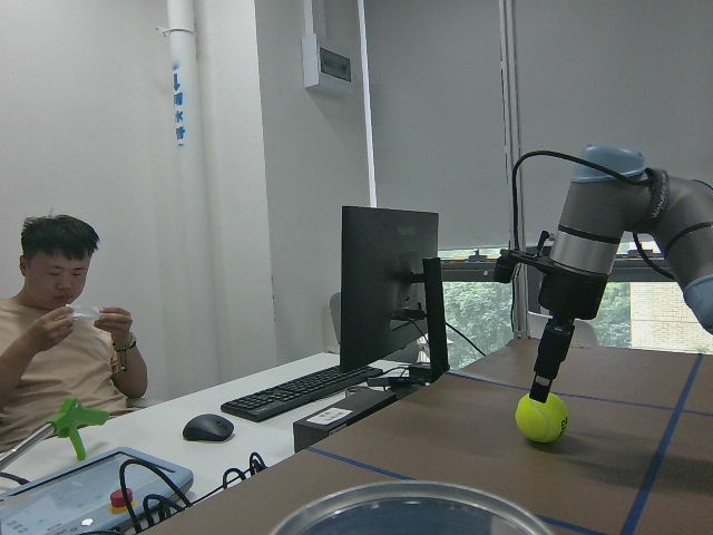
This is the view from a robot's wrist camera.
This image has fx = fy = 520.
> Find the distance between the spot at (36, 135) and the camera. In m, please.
2.2 m
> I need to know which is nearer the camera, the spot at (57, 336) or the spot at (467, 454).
the spot at (467, 454)
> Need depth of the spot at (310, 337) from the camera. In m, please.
2.5 m
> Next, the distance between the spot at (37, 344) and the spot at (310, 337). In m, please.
1.4 m
